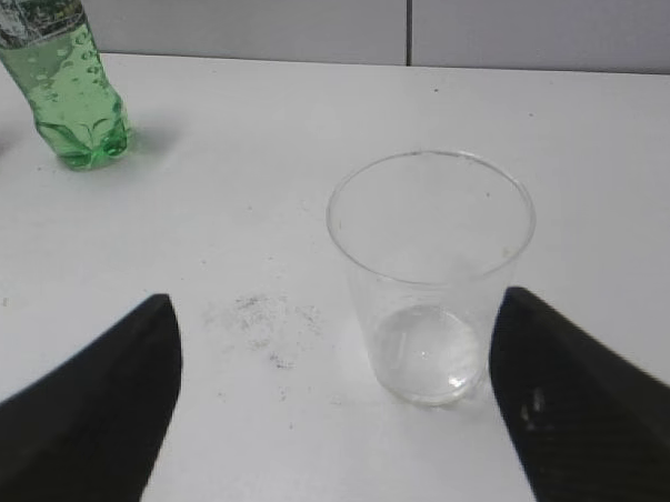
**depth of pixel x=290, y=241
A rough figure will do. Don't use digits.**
three hundred eighteen millimetres

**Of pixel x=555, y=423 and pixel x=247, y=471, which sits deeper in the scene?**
pixel x=247, y=471

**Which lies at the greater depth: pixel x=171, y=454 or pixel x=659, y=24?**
pixel x=659, y=24

